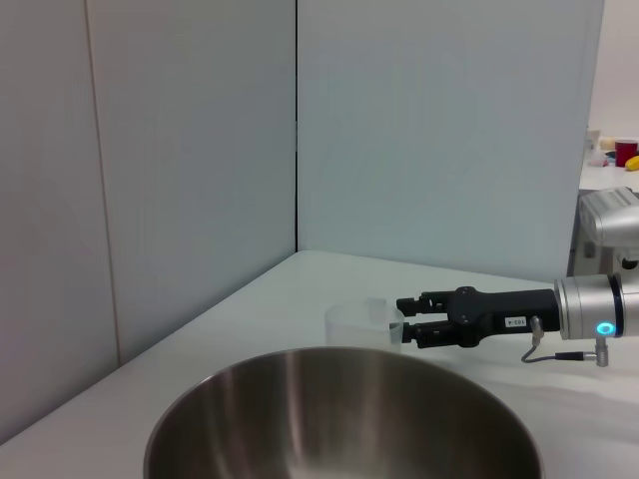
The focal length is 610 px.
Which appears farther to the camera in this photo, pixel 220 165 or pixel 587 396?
pixel 220 165

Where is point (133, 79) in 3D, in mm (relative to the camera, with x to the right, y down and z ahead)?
(-167, -152, 571)

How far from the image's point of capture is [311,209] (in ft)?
3.068

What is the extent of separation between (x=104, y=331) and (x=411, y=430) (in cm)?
32.0

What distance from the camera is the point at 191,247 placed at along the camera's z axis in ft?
2.298

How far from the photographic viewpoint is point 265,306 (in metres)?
0.748

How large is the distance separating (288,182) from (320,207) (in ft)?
0.216

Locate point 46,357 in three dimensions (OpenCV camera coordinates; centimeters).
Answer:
(-23.0, 10.0, 53.1)

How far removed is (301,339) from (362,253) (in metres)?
0.294

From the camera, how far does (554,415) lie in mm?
527

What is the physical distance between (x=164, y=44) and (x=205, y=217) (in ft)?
0.662

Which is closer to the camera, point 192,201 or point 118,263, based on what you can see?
point 118,263

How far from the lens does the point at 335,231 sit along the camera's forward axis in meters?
0.932

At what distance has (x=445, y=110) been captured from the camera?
810 mm

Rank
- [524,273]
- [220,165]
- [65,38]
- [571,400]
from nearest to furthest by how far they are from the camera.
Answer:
[65,38]
[571,400]
[220,165]
[524,273]

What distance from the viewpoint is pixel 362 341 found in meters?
0.541

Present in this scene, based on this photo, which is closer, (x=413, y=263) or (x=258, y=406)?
(x=258, y=406)

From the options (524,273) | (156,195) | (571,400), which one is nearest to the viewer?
(571,400)

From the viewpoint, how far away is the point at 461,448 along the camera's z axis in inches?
15.72

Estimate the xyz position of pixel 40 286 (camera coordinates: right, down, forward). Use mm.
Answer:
(-228, 38, 514)

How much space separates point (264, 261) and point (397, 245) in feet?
0.656

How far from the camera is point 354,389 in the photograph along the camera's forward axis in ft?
1.460

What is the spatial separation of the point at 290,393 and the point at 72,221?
0.816 ft
